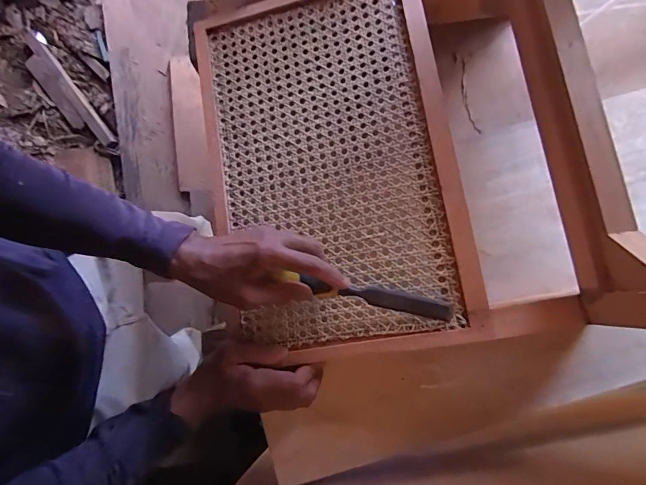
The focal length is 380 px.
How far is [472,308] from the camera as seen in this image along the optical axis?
412mm

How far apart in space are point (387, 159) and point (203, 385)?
1.110 ft

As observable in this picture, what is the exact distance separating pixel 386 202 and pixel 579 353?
1.058 feet

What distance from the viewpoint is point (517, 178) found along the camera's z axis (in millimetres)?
521

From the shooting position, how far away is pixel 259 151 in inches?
19.38

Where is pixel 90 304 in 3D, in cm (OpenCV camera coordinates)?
(-35.1, 9.3, 56.6)

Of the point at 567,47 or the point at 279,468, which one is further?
the point at 279,468

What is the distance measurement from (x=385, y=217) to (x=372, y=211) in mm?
16

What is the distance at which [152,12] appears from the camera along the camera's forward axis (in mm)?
1310

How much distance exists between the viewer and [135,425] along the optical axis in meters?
0.411

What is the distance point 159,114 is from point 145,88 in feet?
0.307

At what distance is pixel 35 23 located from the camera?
133.0 cm

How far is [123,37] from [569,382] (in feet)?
5.171

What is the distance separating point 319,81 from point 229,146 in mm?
146

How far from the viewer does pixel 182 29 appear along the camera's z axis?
4.297 ft

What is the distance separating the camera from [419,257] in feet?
1.426

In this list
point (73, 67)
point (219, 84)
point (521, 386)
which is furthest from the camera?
point (73, 67)

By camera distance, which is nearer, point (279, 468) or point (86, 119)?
point (279, 468)

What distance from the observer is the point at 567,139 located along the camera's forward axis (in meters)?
0.398

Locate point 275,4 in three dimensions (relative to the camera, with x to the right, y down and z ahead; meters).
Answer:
(-0.066, -0.328, 0.518)

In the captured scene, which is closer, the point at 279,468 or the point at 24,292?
the point at 24,292

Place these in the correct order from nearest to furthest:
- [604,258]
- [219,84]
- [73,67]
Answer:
[604,258]
[219,84]
[73,67]

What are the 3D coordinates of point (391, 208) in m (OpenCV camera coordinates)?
(0.082, -0.041, 0.449)
